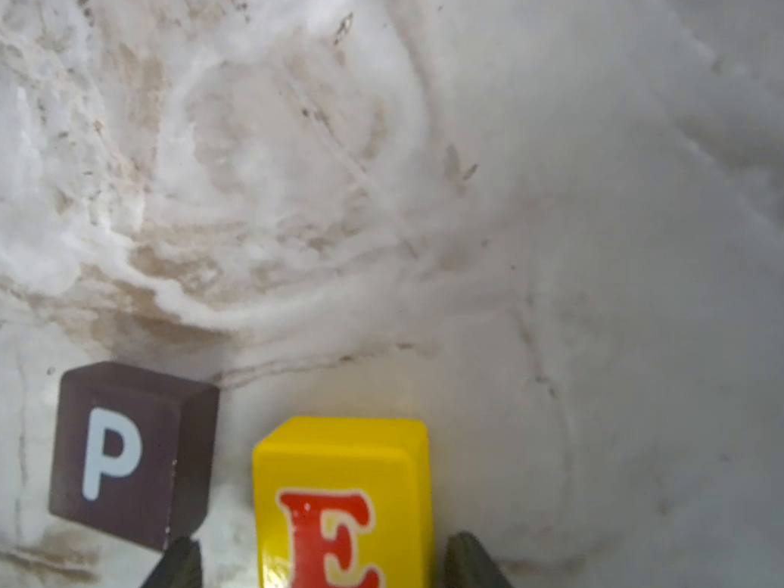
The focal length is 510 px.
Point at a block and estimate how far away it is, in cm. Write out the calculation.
Pixel: (135, 417)
Edge pixels: (54, 447), (211, 464)
Apparent size = sqrt((211 - 54)^2 + (464 - 447)^2) = 158 px
True size: about 3.3 cm
Distance = focal length * true size / apparent size = 510 * 3.3 / 158 = 10.7 cm
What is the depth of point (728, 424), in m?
0.084
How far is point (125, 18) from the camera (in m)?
0.119
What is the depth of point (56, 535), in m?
0.126
